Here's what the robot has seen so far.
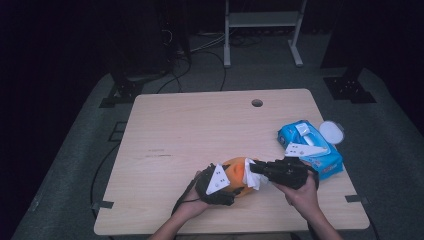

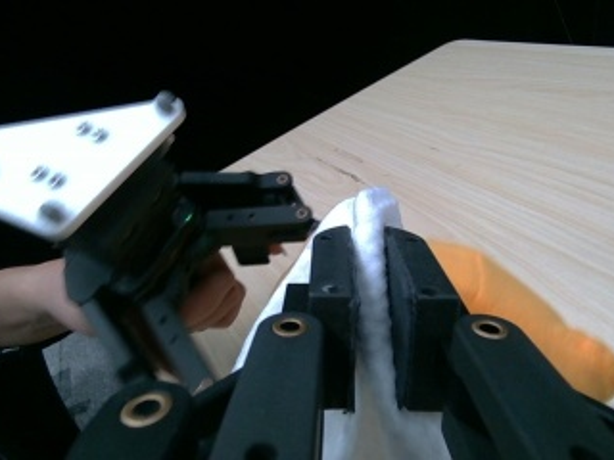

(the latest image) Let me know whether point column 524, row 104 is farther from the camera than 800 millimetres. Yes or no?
No.

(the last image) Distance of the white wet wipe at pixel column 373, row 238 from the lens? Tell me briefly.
109 millimetres, roughly.

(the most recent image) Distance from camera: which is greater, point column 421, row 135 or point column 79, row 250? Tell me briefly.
The more distant is point column 421, row 135.

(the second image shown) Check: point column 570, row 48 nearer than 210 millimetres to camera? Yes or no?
No.

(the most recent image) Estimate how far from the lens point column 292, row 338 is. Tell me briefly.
The depth is 65 millimetres.

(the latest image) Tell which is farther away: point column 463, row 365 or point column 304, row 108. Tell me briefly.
It would be point column 304, row 108.

